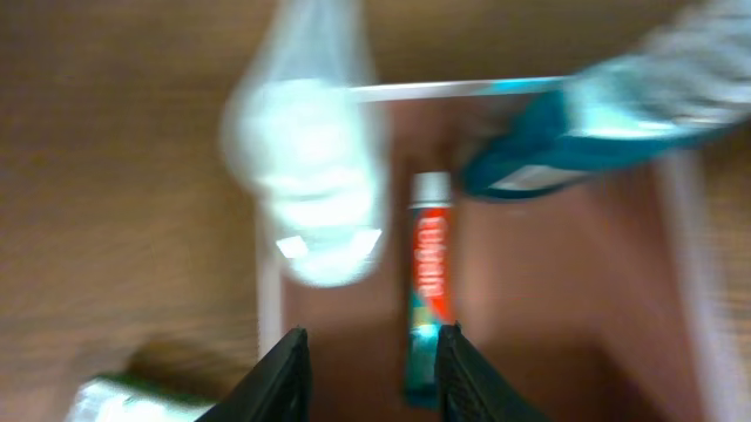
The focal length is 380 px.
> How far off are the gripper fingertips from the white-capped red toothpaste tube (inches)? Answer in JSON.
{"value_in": 6.1}
